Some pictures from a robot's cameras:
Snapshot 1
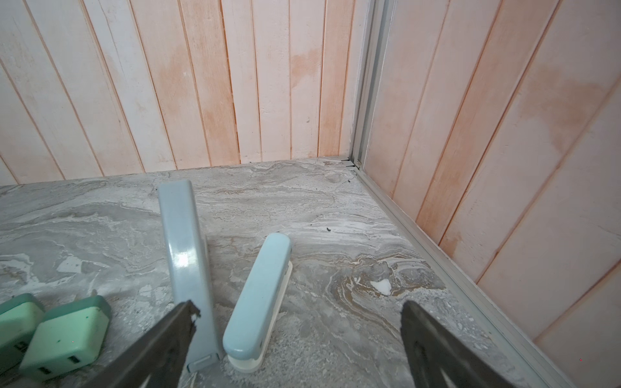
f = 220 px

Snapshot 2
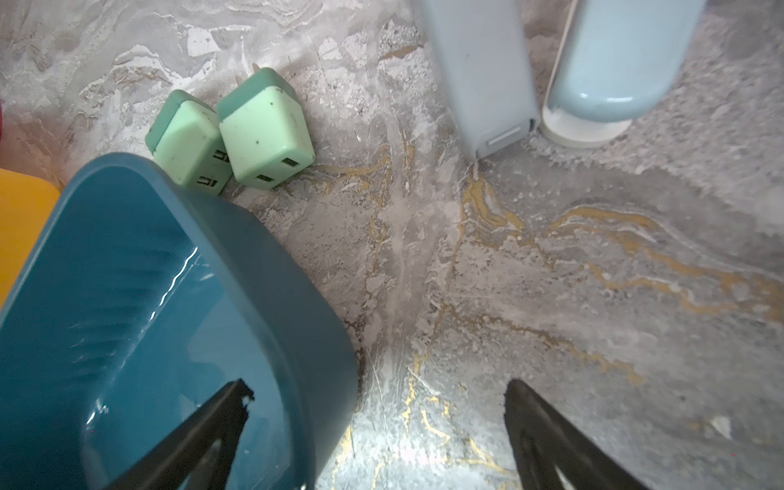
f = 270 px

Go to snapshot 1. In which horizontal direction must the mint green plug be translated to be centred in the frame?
Right.
